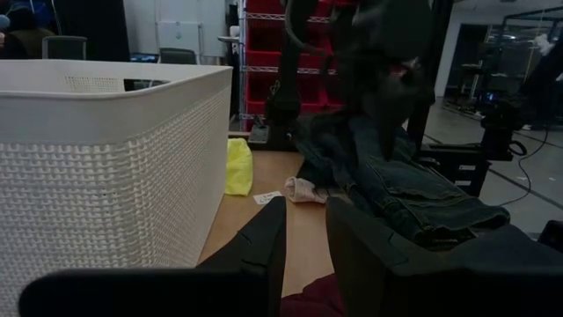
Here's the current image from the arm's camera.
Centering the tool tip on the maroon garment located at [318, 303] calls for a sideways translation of 1 inch to the right.
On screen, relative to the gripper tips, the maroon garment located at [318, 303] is lower.
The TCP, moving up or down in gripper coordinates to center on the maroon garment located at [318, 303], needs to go 7 inches down.
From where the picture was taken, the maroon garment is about 11 inches away.
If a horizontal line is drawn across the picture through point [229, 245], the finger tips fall above it.
